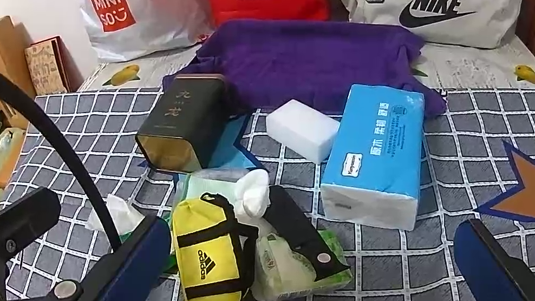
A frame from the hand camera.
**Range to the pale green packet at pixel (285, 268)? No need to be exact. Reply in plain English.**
The camera sees the pale green packet at pixel (285, 268) at a depth of 24 cm.

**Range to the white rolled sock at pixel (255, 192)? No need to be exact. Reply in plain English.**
The camera sees the white rolled sock at pixel (255, 192) at a depth of 30 cm.

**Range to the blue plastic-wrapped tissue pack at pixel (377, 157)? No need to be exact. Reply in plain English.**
The camera sees the blue plastic-wrapped tissue pack at pixel (377, 157) at a depth of 30 cm.

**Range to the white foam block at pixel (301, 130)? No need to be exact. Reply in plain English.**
The camera sees the white foam block at pixel (301, 130) at a depth of 37 cm.

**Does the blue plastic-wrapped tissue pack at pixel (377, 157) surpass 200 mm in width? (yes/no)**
No

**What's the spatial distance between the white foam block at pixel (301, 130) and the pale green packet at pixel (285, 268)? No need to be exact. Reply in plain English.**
The real-world distance between the white foam block at pixel (301, 130) and the pale green packet at pixel (285, 268) is approximately 17 cm.

